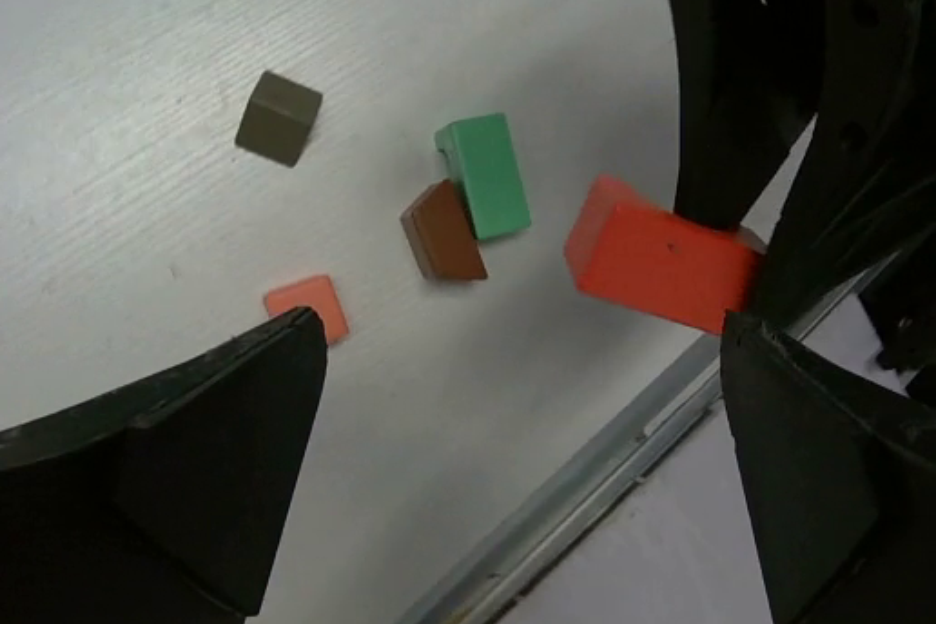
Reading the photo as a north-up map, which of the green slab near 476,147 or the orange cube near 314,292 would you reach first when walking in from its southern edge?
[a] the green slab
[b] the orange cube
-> b
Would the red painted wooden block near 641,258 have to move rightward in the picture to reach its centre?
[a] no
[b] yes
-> a
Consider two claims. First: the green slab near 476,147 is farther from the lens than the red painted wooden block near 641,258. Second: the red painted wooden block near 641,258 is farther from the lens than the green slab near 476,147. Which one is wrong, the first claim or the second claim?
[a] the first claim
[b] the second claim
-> b
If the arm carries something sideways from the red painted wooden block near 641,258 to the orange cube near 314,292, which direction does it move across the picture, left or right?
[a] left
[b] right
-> a
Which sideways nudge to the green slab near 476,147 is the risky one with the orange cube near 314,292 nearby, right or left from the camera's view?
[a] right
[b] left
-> b
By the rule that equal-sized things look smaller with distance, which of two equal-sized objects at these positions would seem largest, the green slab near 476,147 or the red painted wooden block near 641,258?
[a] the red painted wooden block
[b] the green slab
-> a
